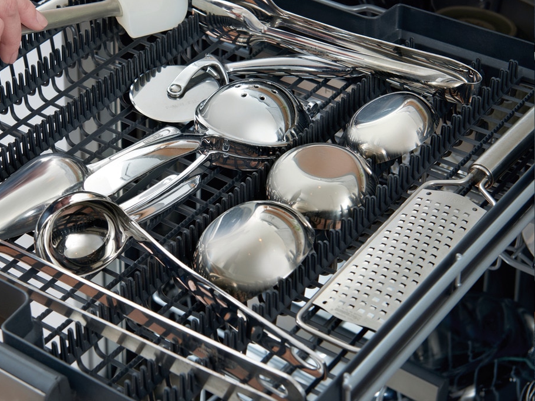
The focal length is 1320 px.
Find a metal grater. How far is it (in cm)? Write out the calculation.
Pixel: (399, 257)
Edge pixels: (335, 316), (465, 198)
Span in pixels = √((465 - 335)² + (316 - 198)²) = 176 px
True span ≈ 13.3 cm
Distance = focal length × true span / span in pixels = 1320 × 13.3 / 176 = 99.8 cm
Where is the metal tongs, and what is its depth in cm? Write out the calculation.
Pixel: (329, 42)
Edge pixels: (191, 0), (475, 89)
Span in pixels = √((475 - 191)² + (89 - 0)²) = 298 px
True span ≈ 27.0 cm
Distance = focal length × true span / span in pixels = 1320 × 27.0 / 298 = 119.6 cm
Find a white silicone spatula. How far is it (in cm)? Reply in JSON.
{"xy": [121, 2], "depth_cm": 121.7}
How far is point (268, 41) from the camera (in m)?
1.228
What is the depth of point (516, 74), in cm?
115.1
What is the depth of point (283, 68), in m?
1.193
